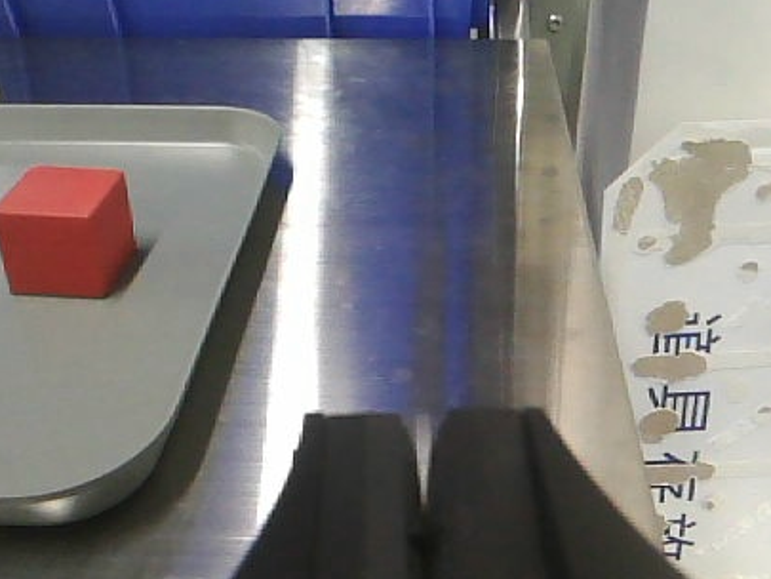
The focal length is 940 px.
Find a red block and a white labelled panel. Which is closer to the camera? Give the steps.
Red block: at (63, 231), depth ≈ 31.7 cm
White labelled panel: at (766, 366), depth ≈ 92.3 cm
Depths: 31.7 < 92.3
Closer: red block
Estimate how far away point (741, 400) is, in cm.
94.1
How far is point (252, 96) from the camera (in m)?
0.498
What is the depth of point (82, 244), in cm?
31.9
